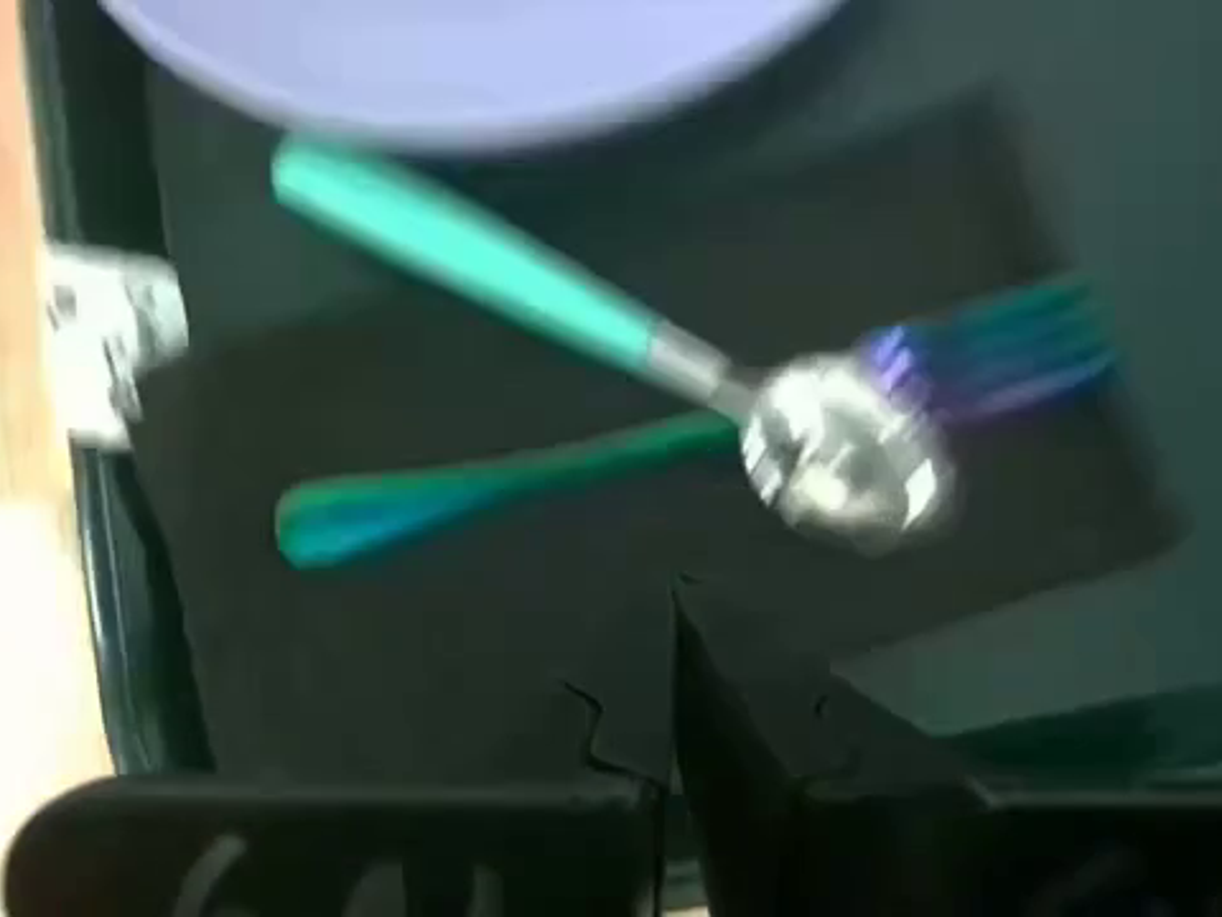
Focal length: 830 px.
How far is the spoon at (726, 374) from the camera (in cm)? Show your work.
Real size ~ 17.0 cm
Edge pixels: (389, 161), (944, 512)
Size in pixels = sqrt((944 - 389)**2 + (512 - 161)**2) = 657 px
Depth = focal length * real size / size in pixels = 830 * 17.0 / 657 = 21.5 cm
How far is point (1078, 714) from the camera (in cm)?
18.7
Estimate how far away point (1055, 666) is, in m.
0.188
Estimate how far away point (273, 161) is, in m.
0.232
